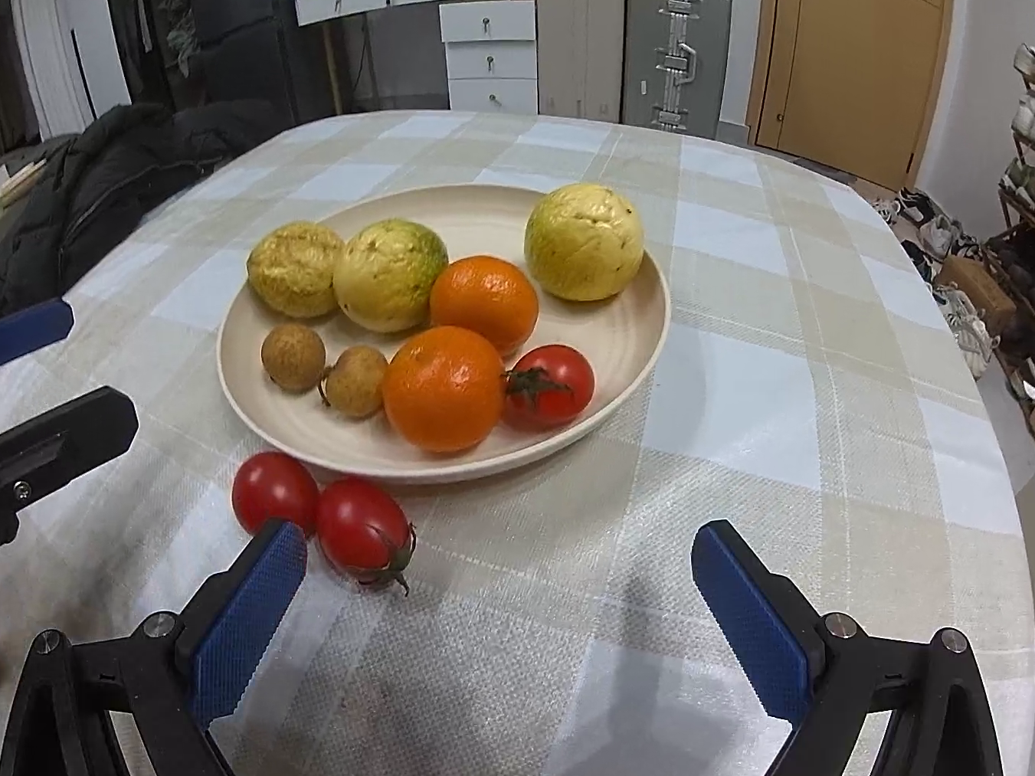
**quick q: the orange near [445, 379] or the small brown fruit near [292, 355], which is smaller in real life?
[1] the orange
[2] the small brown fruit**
[2] the small brown fruit

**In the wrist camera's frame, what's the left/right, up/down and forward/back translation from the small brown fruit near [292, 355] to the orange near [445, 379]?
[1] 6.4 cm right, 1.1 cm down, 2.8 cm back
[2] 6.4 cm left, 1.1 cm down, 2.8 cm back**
[1] 6.4 cm right, 1.1 cm down, 2.8 cm back

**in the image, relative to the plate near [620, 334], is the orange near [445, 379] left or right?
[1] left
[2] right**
[1] left

